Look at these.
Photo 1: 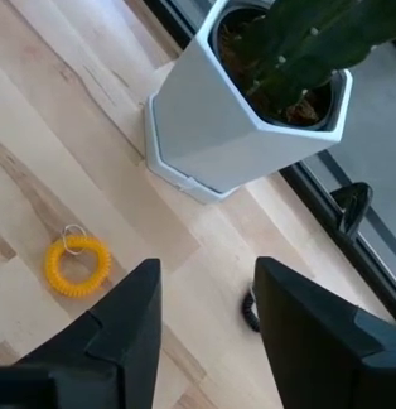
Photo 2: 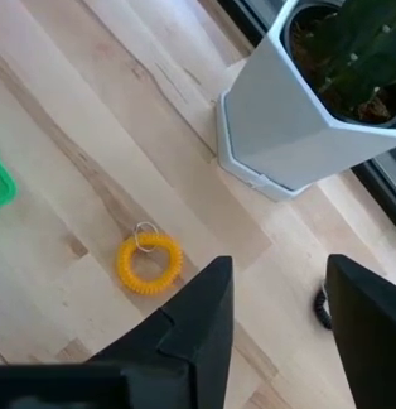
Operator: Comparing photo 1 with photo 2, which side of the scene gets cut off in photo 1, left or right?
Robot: left
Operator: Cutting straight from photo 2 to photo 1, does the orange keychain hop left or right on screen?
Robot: left
